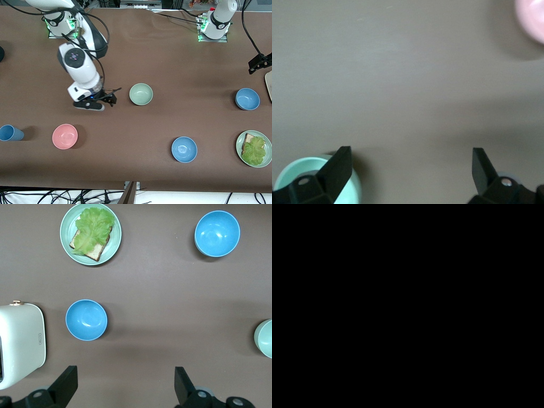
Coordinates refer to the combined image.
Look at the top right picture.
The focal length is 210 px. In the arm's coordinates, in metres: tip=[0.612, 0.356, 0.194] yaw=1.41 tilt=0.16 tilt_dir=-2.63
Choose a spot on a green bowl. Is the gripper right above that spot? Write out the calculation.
Green bowl: pixel (296, 169)
Going straight down, the gripper lands at: (431, 113)
Error right in the image ≈ -0.215 m
Error up in the image ≈ -0.084 m
Image right, in the arm's axes = (cos(yaw), sin(yaw)) = (cos(1.41), sin(1.41)) = (0.160, 0.987)
Image up, in the arm's axes = (-sin(yaw), cos(yaw)) = (-0.987, 0.160)
Move = error right × image right + error up × image up = -0.215 × (0.160, 0.987) + (-0.084) × (-0.987, 0.160) = (0.049, -0.226) m
Goal = tip + move = (0.612, 0.356) + (0.049, -0.226) = (0.661, 0.130) m
Length of the move = √(0.049² + (-0.226)²) = 0.231 m
Lined up (within 0.02 m)? 0.231 ≥ 0.02, so no
